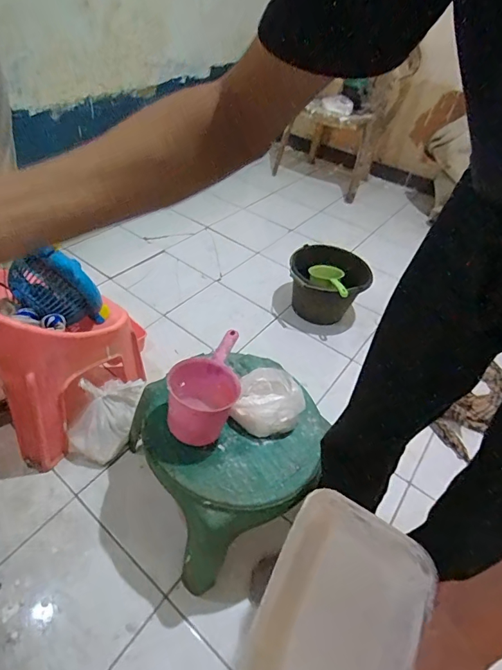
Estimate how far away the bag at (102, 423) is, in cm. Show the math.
Edges: (114, 380), (92, 465)
Physical size across the line of sight ≈ 23.2 cm
Size in pixels = √((114 − 92)² + (465 − 380)²) = 88 px
Focal length ≈ 410 px
Depth = focal length × physical size / size in pixels = 410 × 23.2 / 88 = 108.1 cm
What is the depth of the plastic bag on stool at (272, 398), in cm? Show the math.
Edges: (232, 406), (305, 406)
Physical size across the line of sight ≈ 15.9 cm
Size in pixels = 305 − 232 = 73 px
Depth = focal length × physical size / size in pixels = 410 × 15.9 / 73 = 89.3 cm
